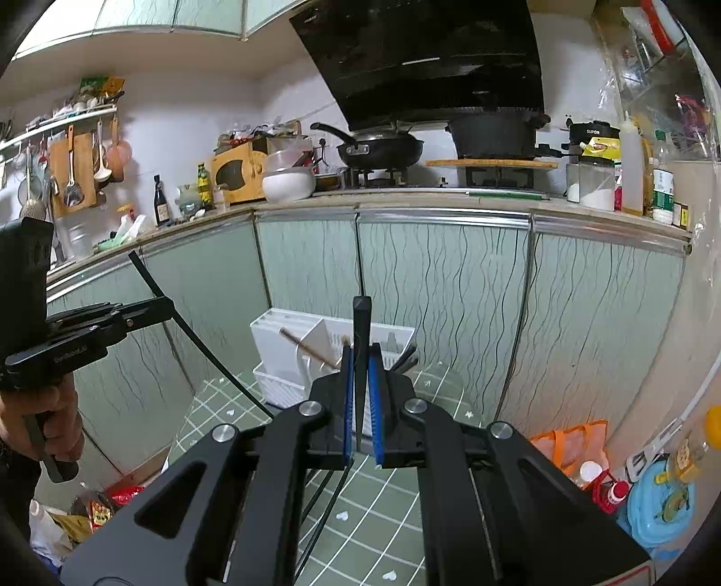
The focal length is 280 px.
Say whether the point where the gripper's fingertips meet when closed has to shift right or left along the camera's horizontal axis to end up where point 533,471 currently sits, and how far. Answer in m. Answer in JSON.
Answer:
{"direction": "right", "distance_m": 0.045}

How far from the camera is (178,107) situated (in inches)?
39.20

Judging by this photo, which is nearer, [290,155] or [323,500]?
[323,500]

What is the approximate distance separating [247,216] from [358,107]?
701 millimetres

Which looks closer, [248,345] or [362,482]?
[362,482]

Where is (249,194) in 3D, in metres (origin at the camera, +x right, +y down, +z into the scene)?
(-0.504, -0.436, 1.167)

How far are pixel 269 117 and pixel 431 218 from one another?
143.6 cm

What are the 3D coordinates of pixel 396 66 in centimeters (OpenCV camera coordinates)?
(15.0, -86.3, 81.4)

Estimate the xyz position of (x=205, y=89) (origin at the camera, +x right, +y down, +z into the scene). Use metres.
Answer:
(-0.862, -1.124, 1.087)

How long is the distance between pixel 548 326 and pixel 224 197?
54.85 inches

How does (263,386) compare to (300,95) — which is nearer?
(263,386)

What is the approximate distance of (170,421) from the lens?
2.375 ft

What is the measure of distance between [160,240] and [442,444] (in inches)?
34.86

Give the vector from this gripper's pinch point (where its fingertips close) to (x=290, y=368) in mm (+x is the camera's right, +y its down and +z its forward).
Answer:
(-101, 82, 260)

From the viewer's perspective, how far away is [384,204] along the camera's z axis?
2.223ft

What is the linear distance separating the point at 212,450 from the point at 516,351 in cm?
70.4

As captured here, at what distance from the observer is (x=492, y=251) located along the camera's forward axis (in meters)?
0.568

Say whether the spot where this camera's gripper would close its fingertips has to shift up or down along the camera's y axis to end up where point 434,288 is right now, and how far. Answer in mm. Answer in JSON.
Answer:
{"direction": "up", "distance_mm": 35}

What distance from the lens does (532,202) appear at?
48.6 centimetres

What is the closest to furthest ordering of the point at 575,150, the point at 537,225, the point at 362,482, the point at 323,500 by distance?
the point at 323,500
the point at 362,482
the point at 537,225
the point at 575,150

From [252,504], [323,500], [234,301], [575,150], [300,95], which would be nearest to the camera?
[252,504]

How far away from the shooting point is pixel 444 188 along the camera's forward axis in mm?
665

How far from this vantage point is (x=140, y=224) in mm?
603

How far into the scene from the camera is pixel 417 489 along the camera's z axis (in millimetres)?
300

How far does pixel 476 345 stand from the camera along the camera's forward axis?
670mm

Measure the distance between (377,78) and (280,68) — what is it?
84.0 centimetres

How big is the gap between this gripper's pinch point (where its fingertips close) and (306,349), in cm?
19.0
